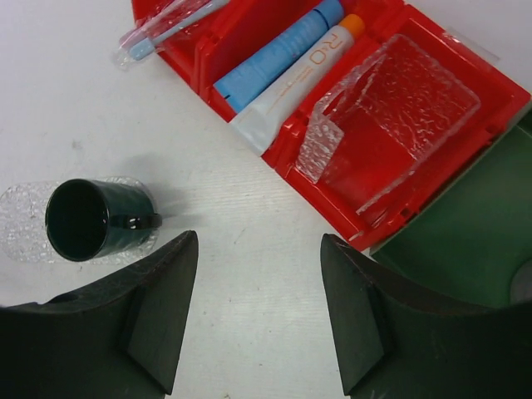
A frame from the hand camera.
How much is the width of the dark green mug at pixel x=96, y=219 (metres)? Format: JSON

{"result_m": 0.079}

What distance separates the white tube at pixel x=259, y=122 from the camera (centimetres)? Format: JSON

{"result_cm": 32.8}

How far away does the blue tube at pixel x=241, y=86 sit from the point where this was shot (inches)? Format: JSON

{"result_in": 13.4}

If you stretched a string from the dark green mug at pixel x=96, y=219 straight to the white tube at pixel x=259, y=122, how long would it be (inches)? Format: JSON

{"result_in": 9.6}

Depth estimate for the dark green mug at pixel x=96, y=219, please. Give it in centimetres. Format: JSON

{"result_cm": 41.0}

